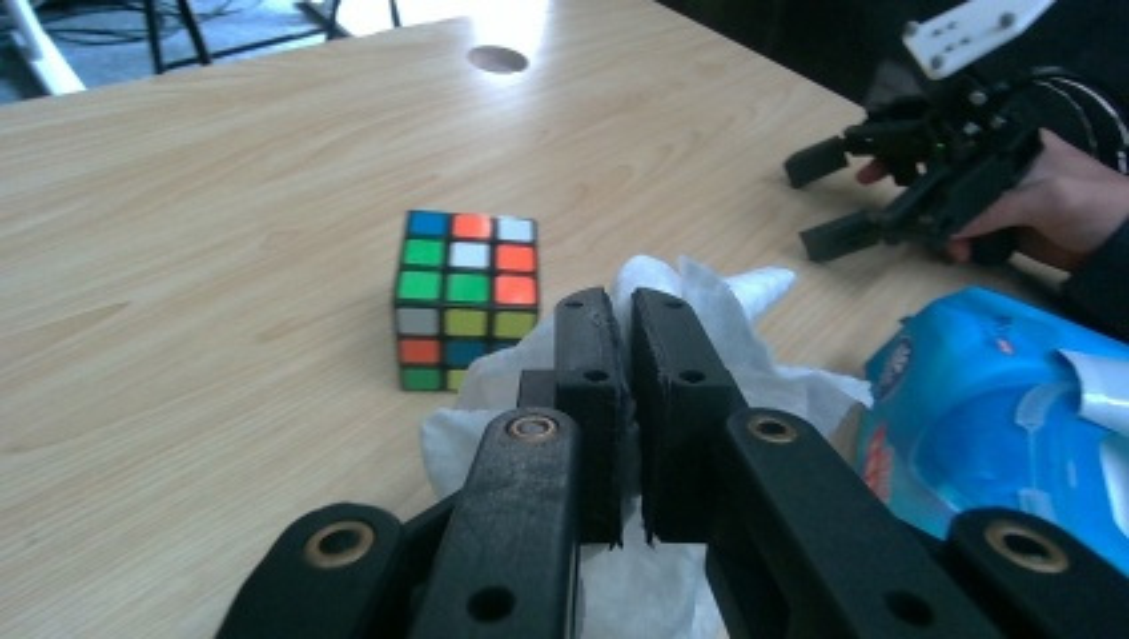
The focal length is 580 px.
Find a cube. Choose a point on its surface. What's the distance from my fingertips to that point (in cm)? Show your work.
Where the fingertips would meet: pixel (613, 358), depth ≈ 11.4 cm
Cube: pixel (467, 286), depth ≈ 22.3 cm
Forward = object depth − fingertip depth = 22.3 − 11.4 = 10.9 cm
Right of the fingertips ≈ -4.7 cm
Down from the fingertips ≈ -2.1 cm
Straight-line distance = √(forward² + right² + down²) = √(10.9² + (-4.7)² + (-2.1)²) = 12.1 cm
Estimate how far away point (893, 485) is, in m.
0.21
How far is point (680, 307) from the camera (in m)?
0.10
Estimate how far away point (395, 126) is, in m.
0.39
